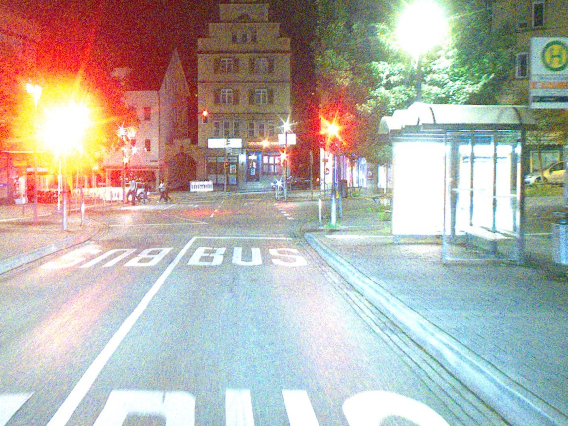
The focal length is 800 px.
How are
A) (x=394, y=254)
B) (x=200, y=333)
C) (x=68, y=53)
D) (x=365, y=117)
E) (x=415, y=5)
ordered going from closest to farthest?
(x=200, y=333), (x=394, y=254), (x=415, y=5), (x=365, y=117), (x=68, y=53)

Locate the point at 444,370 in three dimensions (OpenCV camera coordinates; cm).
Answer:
(134, 125, 675)

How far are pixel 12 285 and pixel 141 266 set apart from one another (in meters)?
2.81

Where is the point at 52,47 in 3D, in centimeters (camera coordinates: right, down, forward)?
(-1539, -1047, 5191)

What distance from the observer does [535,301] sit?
31.2 ft

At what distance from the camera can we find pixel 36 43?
4732 centimetres

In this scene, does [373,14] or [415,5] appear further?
[373,14]

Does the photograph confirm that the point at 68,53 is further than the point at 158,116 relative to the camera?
No

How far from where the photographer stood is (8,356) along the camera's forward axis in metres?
7.00

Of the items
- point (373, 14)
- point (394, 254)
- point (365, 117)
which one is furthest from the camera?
point (373, 14)

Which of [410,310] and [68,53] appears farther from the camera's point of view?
[68,53]

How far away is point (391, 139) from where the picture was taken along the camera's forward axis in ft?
60.0

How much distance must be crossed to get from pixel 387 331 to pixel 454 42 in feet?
41.8

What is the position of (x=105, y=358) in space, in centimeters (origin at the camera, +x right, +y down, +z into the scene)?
(-153, 119, 681)

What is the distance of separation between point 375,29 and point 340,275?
31.9ft

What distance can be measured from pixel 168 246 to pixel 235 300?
837 centimetres

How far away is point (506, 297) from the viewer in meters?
9.67

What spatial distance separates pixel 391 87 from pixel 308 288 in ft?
37.1

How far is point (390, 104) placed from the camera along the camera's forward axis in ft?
66.4

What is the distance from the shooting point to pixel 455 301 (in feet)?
30.5

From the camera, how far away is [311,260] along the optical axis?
15986mm

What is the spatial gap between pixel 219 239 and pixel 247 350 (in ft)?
45.3

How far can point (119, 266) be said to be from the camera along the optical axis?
1457cm
